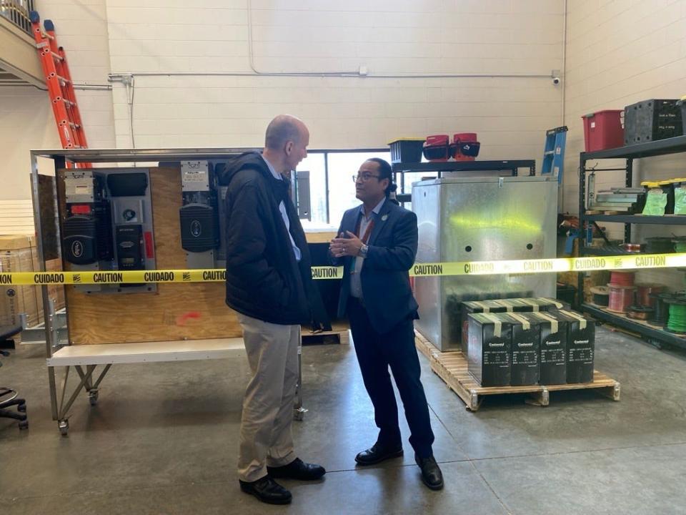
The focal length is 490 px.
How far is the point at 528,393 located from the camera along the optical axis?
3.68 meters

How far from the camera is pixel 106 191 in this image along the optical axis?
334cm

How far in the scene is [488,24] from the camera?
275 inches

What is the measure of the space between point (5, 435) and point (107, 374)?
1215 mm

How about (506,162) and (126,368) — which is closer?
(126,368)

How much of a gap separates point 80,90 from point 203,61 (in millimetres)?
1662

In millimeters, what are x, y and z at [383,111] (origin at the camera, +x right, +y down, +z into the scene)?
(567, -2042, 6941)

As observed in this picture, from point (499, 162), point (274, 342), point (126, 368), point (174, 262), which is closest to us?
point (274, 342)

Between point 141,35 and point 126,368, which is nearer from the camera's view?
point 126,368

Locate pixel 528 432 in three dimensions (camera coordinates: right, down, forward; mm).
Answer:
(1187, 1118, 3164)

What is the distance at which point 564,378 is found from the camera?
362 centimetres

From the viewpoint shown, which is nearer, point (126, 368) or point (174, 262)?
point (174, 262)

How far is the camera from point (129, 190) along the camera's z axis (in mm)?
3371

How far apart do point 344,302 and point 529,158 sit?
5.47 metres

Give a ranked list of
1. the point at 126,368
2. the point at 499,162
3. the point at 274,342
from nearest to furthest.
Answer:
the point at 274,342 → the point at 126,368 → the point at 499,162

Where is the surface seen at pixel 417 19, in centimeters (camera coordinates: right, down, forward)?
(104, -330, 686)

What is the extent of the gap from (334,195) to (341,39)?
2.12m

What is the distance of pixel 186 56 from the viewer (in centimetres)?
657

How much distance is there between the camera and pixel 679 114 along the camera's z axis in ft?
15.5

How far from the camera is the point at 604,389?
3.74 metres

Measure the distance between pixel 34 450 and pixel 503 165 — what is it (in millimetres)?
5619

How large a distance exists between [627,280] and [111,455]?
518 centimetres

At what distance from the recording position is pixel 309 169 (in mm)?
7059
